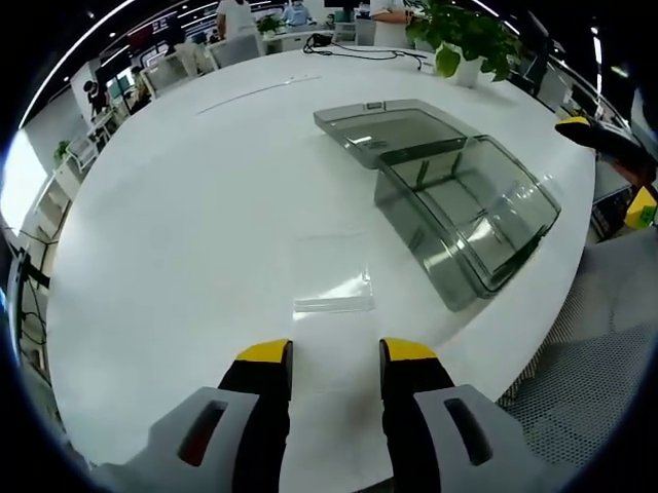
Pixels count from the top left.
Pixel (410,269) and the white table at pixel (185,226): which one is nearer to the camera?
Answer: pixel (410,269)
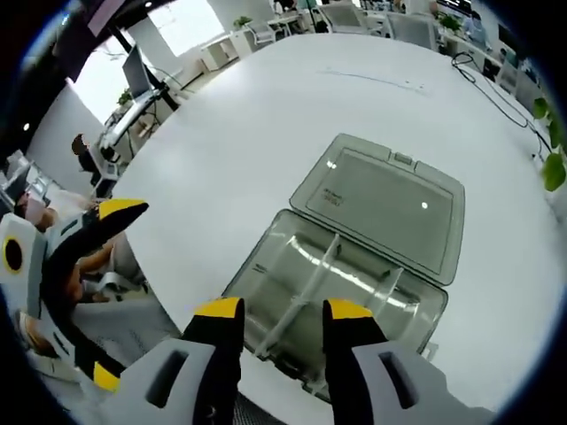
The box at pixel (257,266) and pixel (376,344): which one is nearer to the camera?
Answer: pixel (376,344)
